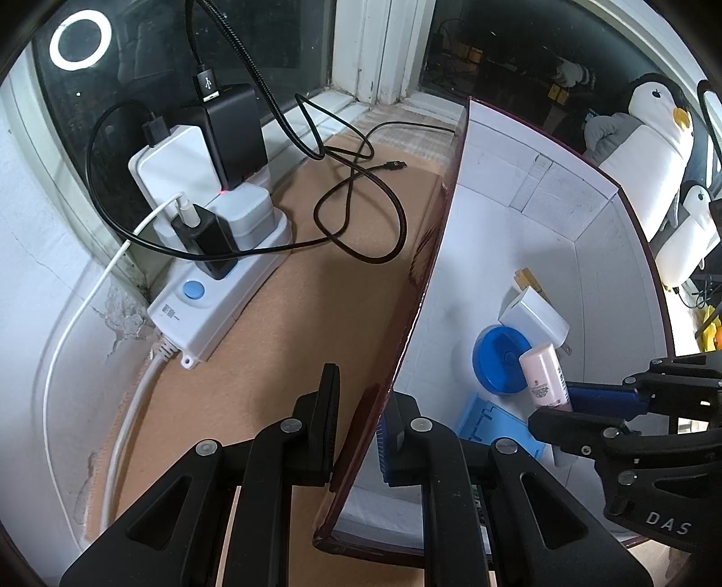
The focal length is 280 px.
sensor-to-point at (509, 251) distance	23.4 cm.
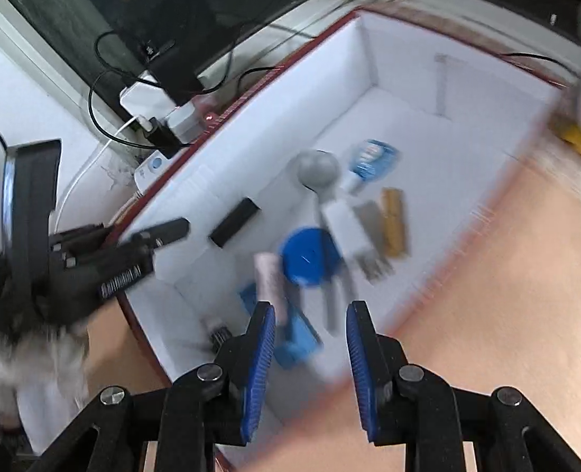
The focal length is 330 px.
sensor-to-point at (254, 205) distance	30.1 cm.
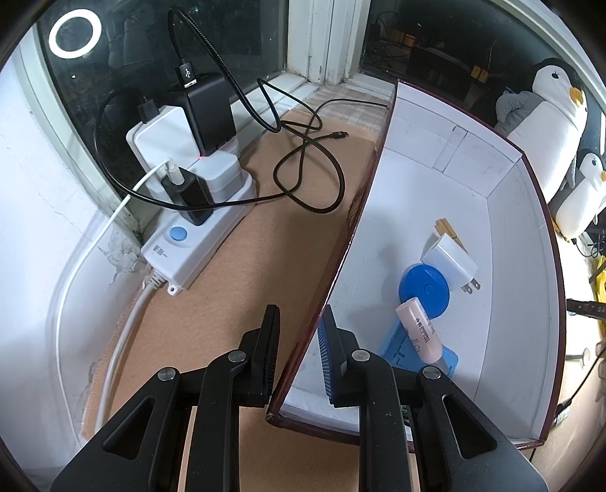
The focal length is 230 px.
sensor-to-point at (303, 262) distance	20.3 cm.
